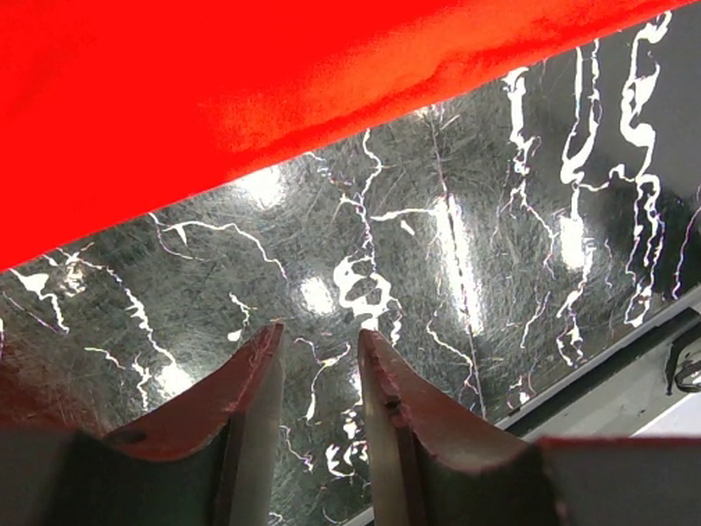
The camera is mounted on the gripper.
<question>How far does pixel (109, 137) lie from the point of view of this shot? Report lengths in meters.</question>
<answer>0.162 m</answer>
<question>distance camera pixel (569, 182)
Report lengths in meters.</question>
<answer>0.286 m</answer>
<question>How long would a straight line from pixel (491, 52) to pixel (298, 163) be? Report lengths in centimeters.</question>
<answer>8.6 cm</answer>
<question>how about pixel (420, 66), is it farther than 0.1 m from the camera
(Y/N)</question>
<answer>Y</answer>
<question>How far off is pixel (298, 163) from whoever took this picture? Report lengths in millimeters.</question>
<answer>205 mm</answer>
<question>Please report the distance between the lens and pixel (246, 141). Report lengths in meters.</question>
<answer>0.181 m</answer>
